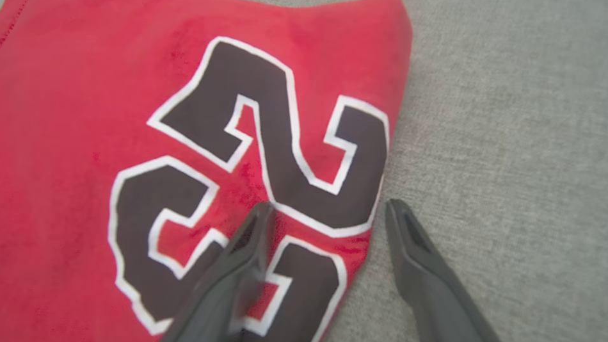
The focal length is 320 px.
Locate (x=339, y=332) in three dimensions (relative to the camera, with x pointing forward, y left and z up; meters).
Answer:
(0.084, -0.010, -0.044)

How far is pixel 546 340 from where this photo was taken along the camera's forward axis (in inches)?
2.61

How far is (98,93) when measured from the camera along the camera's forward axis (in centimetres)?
12.5

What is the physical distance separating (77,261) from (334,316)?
3.40 inches

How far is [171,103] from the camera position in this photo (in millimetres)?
112

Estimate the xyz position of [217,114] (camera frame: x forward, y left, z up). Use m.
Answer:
(0.109, 0.029, 0.019)

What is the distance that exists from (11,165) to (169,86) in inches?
2.86

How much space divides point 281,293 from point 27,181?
4.22 inches

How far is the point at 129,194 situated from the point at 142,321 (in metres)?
0.038

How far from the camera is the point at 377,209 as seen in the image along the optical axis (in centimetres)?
9.6

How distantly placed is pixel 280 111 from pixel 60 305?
95mm

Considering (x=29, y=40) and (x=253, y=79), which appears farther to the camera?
(x=29, y=40)

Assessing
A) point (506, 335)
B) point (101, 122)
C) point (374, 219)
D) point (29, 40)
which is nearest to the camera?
point (506, 335)

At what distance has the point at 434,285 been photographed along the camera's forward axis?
0.070 meters

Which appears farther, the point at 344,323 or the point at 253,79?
the point at 253,79

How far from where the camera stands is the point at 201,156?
0.105m

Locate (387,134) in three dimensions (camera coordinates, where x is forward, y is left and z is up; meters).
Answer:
(0.095, -0.025, 0.011)

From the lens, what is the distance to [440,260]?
0.075 meters

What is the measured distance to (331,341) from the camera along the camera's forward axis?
0.084 meters

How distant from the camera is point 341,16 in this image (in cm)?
10.6

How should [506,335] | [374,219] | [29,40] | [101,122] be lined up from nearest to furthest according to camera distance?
1. [506,335]
2. [374,219]
3. [101,122]
4. [29,40]

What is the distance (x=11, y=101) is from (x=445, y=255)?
18.0 centimetres

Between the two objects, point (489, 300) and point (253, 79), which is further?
point (253, 79)
